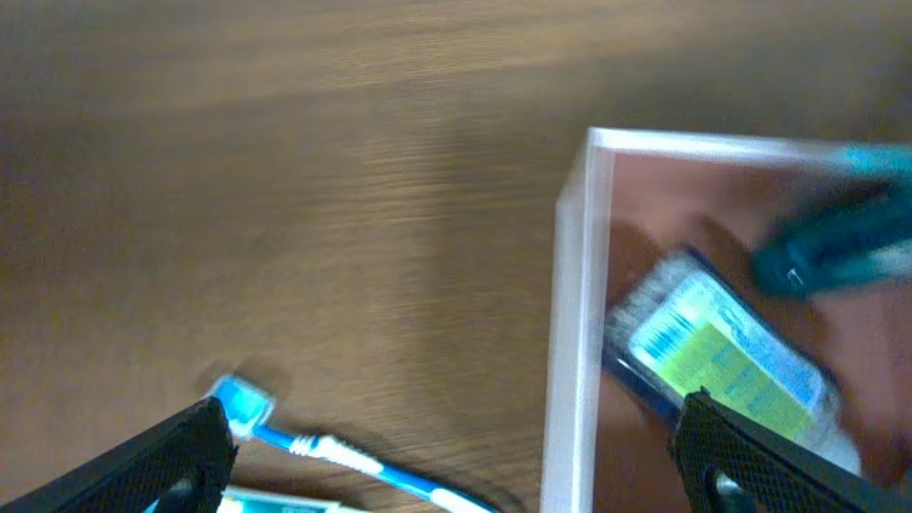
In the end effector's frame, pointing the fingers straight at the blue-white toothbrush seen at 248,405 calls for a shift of 5in to the left and 5in down.
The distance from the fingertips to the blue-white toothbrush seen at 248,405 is 8in.
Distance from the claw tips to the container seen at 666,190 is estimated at 8in.
